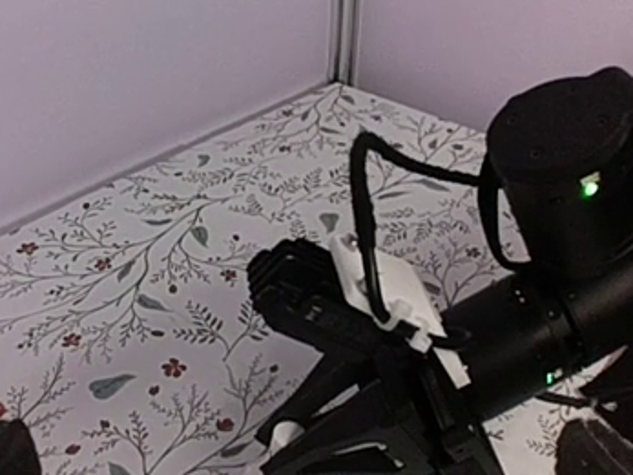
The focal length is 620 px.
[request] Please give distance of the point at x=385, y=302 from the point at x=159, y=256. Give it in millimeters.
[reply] As the crow flies, the point at x=385, y=302 to the point at x=159, y=256 is 331 millimeters.
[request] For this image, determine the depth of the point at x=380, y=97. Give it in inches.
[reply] The point at x=380, y=97 lies at roughly 35.0 inches from the camera.
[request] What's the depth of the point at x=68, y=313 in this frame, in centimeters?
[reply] From the viewpoint of this photo, the point at x=68, y=313 is 45.1 centimeters away.
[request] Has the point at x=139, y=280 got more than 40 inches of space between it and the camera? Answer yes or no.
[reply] No
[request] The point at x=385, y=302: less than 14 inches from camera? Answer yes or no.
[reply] Yes
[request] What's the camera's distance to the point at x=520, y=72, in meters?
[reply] The point at x=520, y=72 is at a depth of 0.731 meters.
